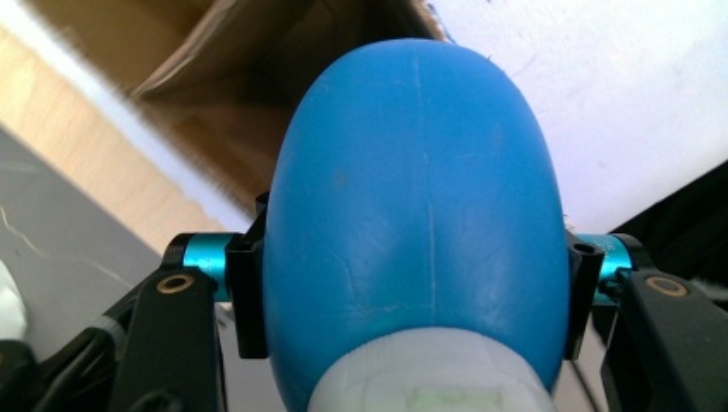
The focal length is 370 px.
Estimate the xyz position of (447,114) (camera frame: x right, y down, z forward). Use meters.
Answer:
(0.017, -0.018, 0.074)

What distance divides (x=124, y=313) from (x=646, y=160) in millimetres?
363

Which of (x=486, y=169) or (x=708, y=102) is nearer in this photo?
(x=486, y=169)

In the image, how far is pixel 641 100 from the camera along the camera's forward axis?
282 mm

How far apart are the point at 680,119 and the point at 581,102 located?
3.17 inches

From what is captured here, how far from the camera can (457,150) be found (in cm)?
7.1

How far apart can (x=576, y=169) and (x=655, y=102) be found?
0.237 ft

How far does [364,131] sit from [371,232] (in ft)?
0.066

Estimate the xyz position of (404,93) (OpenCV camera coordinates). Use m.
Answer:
(0.009, -0.023, 0.075)

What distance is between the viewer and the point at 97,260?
35.3cm

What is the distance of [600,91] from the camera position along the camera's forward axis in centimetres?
28.0

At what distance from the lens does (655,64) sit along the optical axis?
0.891 ft

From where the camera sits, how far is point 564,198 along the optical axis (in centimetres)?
31.3

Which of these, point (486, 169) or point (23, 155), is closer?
point (486, 169)

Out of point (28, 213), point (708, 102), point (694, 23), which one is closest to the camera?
point (694, 23)

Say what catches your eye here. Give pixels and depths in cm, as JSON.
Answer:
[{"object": "rounded blue bottle", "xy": [412, 198], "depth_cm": 6.8}]

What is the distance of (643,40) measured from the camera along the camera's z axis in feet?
0.872

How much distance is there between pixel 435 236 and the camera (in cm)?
6.6
